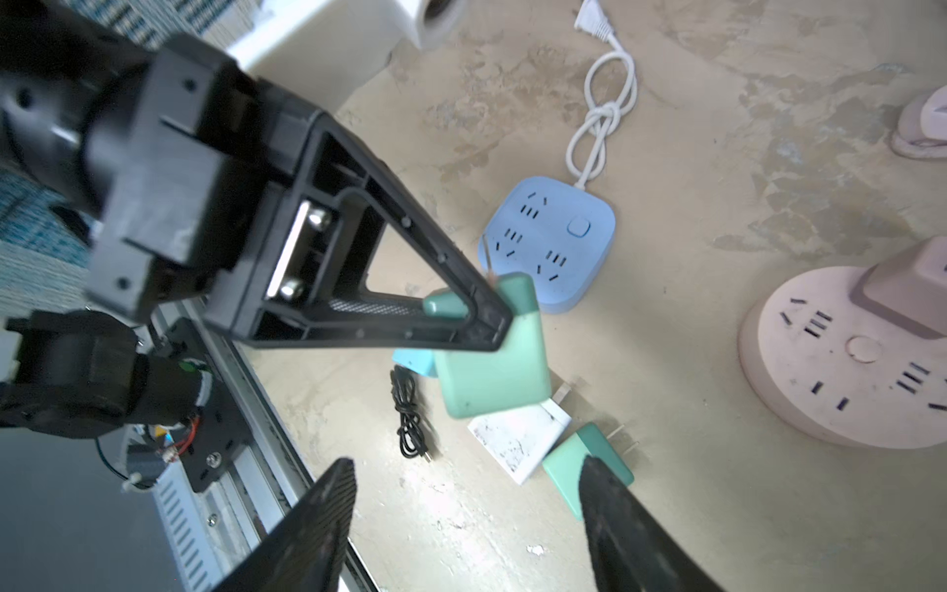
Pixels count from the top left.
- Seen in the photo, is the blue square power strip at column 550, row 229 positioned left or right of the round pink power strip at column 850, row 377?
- Left.
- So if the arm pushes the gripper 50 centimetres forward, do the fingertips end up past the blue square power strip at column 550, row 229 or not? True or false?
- True.
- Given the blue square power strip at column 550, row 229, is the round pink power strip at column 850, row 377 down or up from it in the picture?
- Down.
